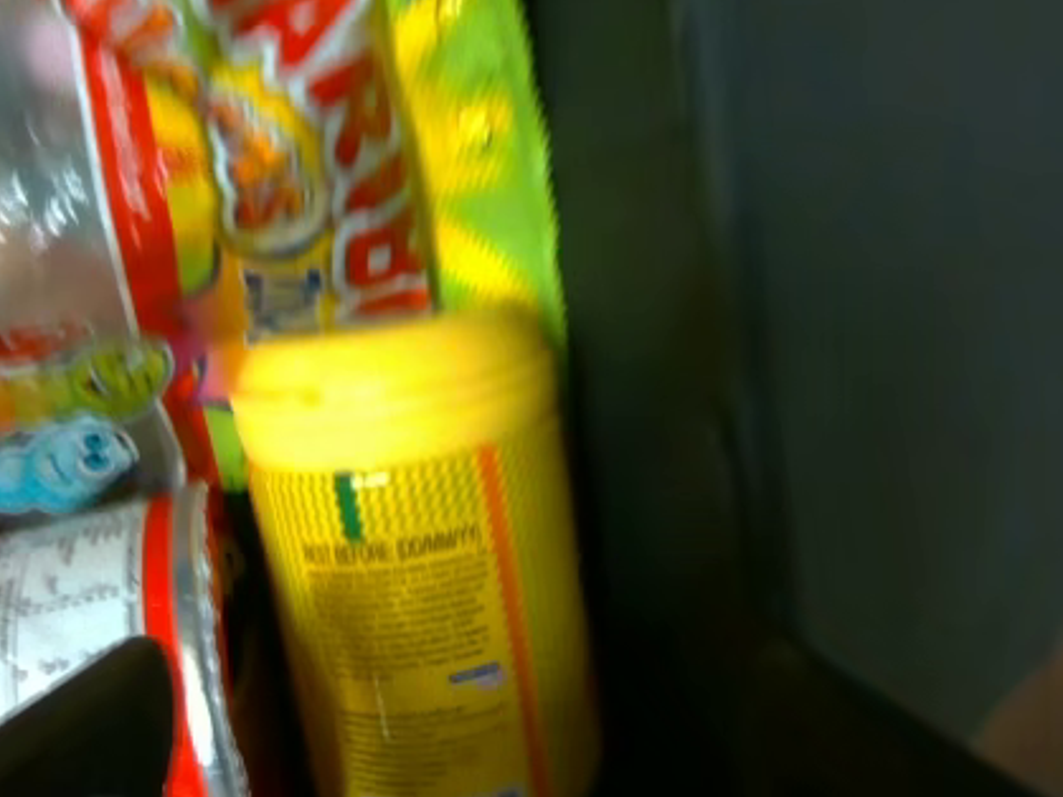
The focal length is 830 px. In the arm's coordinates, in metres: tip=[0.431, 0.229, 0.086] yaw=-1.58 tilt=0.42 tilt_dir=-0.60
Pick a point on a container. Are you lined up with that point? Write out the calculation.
Container: pixel (397, 417)
Spot straight below the gripper: (397, 608)
Gap right in the picture ≈ 0.000 m
Gap up in the picture ≈ 0.029 m
Picture right, in the arm's axes = (cos(yaw), sin(yaw)) = (cos(-1.58), sin(-1.58)) = (-0.009, -1.000)
Picture up, in the arm's axes = (-sin(yaw), cos(yaw)) = (1.000, -0.009)
Move = gap right * picture right + gap up * picture up = 0.000 * (-0.009, -1.000) + 0.029 * (1.000, -0.009) = (0.029, 0.000) m
Goal = tip + move = (0.431, 0.229) + (0.029, 0.000) = (0.460, 0.229) m
Distance to move = sqrt(0.029^2 + 0.000^2) = 0.029 m
Lined up (within 0.02 m)? 0.029 >= 0.02, so no
